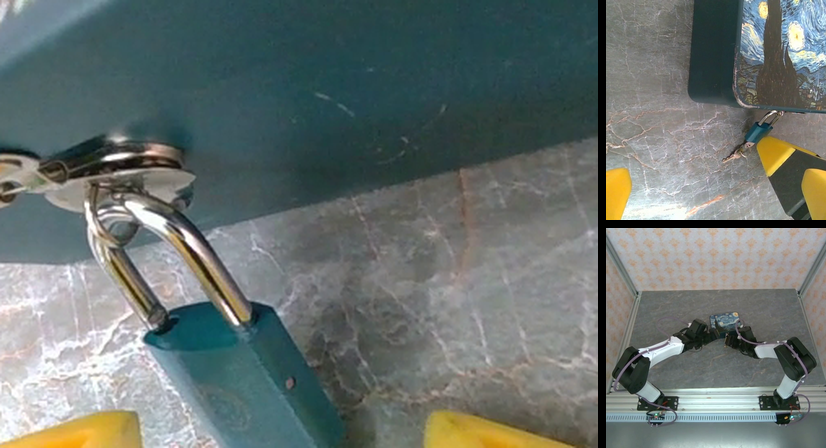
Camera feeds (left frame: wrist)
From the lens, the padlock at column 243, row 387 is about 9 centimeters away.
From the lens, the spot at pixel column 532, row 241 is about 9 centimeters away.
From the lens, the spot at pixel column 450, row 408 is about 10 centimeters away.
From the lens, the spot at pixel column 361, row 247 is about 11 centimeters away.
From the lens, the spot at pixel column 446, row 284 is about 10 centimeters away.
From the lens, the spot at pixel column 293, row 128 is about 7 centimeters away.
